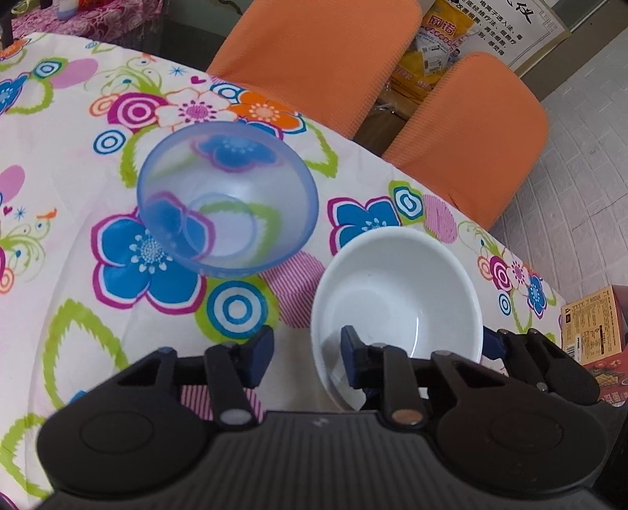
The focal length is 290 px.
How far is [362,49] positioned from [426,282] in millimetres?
550

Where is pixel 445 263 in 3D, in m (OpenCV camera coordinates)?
(0.069, 0.002, 0.157)

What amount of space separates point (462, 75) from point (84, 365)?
76.2cm

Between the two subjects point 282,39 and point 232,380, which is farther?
point 282,39

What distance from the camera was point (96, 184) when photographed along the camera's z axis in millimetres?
145

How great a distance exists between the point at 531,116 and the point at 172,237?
80.9 cm

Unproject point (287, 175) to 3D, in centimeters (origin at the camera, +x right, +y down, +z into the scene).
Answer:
(-2.3, -5.2, 17.4)

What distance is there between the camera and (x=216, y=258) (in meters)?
0.167

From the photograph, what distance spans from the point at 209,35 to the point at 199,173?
1.269m

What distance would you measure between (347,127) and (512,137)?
425mm

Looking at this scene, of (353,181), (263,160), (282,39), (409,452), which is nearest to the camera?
(409,452)

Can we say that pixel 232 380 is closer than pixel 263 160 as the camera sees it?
Yes

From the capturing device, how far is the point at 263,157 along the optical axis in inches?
6.96

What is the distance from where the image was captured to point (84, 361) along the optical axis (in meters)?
0.108

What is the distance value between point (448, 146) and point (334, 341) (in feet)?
2.086

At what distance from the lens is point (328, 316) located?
0.524ft

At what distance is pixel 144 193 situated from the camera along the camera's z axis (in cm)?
12.1

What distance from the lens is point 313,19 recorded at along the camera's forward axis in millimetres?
460

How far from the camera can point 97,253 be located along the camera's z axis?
5.23 inches

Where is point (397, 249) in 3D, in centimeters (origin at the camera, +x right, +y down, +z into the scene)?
(4.0, -0.6, 15.7)

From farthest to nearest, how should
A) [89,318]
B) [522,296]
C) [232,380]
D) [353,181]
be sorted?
1. [522,296]
2. [353,181]
3. [89,318]
4. [232,380]

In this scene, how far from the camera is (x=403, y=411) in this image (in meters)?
0.062

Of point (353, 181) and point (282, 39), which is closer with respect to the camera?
point (353, 181)
